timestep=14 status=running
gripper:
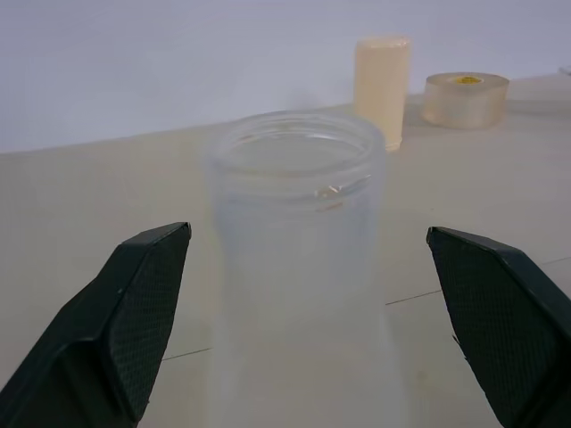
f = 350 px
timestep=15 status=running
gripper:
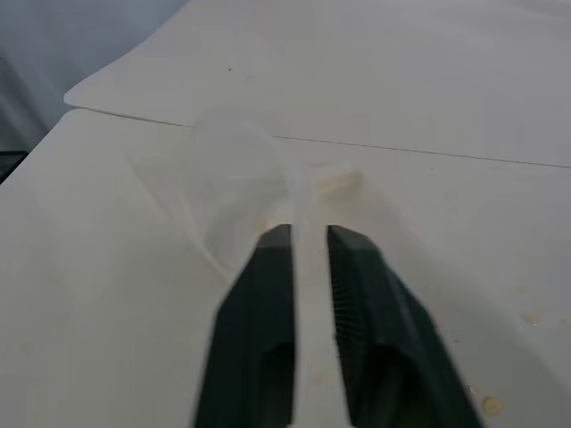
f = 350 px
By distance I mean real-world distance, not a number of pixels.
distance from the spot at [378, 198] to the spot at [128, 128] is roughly 169 mm
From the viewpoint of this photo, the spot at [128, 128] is 235 mm away.
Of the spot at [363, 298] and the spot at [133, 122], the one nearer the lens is the spot at [363, 298].
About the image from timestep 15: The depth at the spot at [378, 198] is 188 mm.
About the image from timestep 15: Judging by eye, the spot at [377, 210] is 182 mm from the camera.
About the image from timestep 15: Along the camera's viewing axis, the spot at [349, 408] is 68 mm out.
